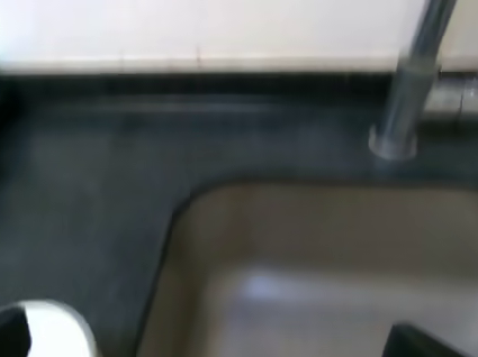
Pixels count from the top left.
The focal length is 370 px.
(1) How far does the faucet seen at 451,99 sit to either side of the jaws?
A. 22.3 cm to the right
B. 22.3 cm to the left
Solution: A
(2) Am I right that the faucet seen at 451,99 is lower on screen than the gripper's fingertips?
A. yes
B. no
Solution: B
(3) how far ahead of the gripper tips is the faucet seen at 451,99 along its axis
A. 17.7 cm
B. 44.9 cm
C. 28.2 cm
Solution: C
